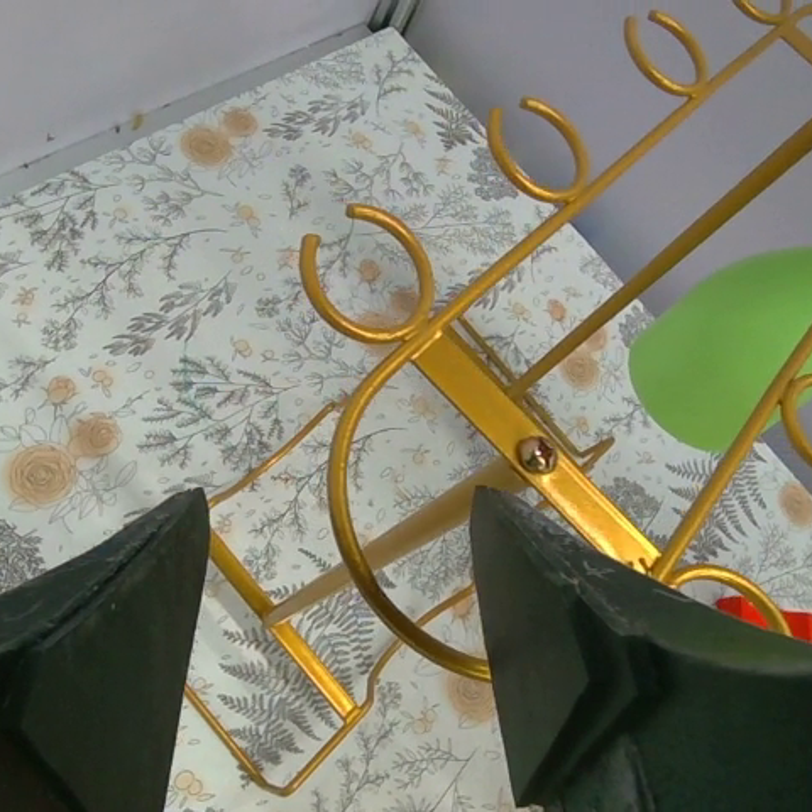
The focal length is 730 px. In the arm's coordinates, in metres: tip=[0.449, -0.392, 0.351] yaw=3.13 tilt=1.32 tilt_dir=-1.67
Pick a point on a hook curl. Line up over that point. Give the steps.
Hook curl: pixel (572, 136)
Spot straight below the gripper: (164, 665)
Gap right in the image ≈ 0.075 m
Gap up in the image ≈ 0.127 m
Image right, in the arm's axes = (cos(yaw), sin(yaw)) = (cos(3.13), sin(3.13)) = (-1.000, 0.012)
Image up, in the arm's axes = (-sin(yaw), cos(yaw)) = (-0.012, -1.000)
Move = gap right * image right + gap up * image up = 0.075 * (-1.000, 0.012) + 0.127 * (-0.012, -1.000) = (-0.077, -0.126) m
Target = tip + move = (0.449, -0.392) + (-0.077, -0.126) = (0.372, -0.518) m
Length of the move = sqrt((-0.077)^2 + (-0.126)^2) = 0.148 m
Lined up already (within 0.02 m)? 0.148 >= 0.02, so no
